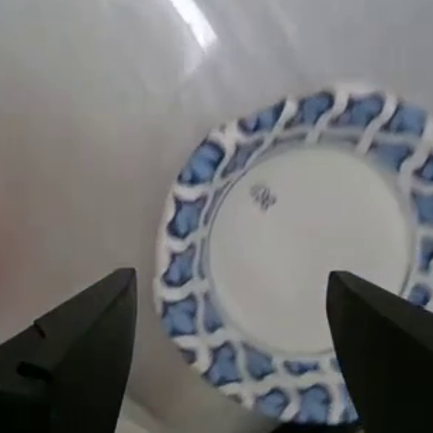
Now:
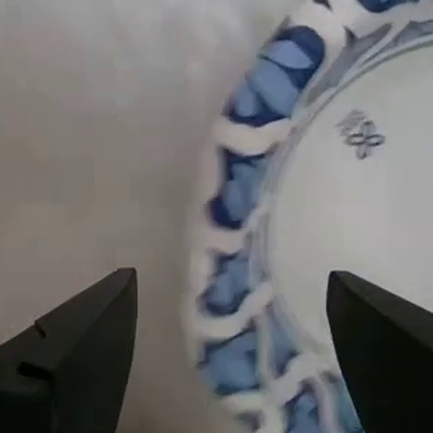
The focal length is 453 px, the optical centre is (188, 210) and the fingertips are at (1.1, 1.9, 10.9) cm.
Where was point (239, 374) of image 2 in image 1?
[184, 324]
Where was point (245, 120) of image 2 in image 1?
[186, 182]
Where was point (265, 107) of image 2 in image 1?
[194, 176]
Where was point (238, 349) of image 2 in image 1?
[183, 308]
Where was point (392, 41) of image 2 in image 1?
[270, 147]
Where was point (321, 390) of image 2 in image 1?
[237, 348]
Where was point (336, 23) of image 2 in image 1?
[236, 139]
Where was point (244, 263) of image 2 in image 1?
[189, 262]
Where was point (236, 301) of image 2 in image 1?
[182, 280]
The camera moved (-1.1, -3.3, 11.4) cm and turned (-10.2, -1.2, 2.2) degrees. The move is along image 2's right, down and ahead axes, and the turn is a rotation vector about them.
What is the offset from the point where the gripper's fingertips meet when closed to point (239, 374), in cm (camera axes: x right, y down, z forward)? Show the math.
Match in image 1: (184, 324)
Lens distortion: small
Corrected for the turn = (184, 324) rotated by (10.2, 1.2, -2.2) degrees = (196, 241)
Shift in y = 241 - 374 = -133 px
Pixels from centre = 241 - 210 = 31 px
Depth = (focal length * move down - pixels from centre * move ahead) / shift = (453 * (-3.3) - 31 * 11.4) / (-133) = (-1494.9 - 353.4) / (-133) = -1848.3 / (-133) = 13.9 cm
Right of the camera = (x - centre x) * depth / focal length = (239 - 188) * 13.9 / 453 = 1.6 cm
Down from the camera = (y - centre y) * depth / focal length = (374 - 210) * 13.9 / 453 = 5.0 cm
Offset = (right, down, depth) - fingertips = (1.6, 5.0, 13.9) - (1.1, 1.9, 10.9) = (0.5, 3.1, 3.0) cm
Between the fingers? no
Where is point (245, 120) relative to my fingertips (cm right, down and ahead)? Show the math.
Match in image 1: (186, 182)
Lens distortion: small
Corrected for the turn = (186, 182) rotated by (10.2, 1.2, -2.2) degrees = (193, 99)
Shift in x = 193 - 245 = -52 px
Pixels from centre = 193 - 188 = 5 px
Depth = (focal length * move right - pixels from centre * move ahead) / shift = (453 * (-1.1) - 5 * 11.4) / (-52) = (-498.3 - 57) / (-52) = -555.3 / (-52) = 10.7 cm
Right of the camera = (x - centre x) * depth / focal length = (245 - 188) * 10.7 / 453 = 1.3 cm
Down from the camera = (y - centre y) * depth / focal length = (120 - 210) * 10.7 / 453 = -2.1 cm
Offset = (right, down, depth) - fingertips = (1.3, -2.1, 10.7) - (1.1, 1.9, 10.9) = (0.2, -4.0, -0.2) cm
Between the fingers? no
